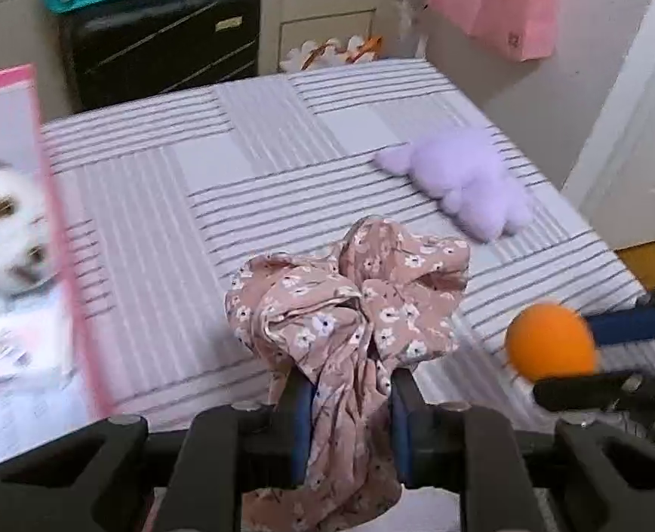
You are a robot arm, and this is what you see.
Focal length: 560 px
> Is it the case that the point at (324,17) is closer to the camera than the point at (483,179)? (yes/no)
No.
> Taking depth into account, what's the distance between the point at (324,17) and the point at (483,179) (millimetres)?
1029
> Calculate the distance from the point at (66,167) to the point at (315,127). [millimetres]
201
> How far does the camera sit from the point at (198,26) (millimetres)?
872
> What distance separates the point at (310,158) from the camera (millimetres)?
426
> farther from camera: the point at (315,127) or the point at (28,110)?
point at (315,127)
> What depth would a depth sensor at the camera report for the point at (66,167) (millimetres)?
391
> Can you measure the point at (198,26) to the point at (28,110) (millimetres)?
652
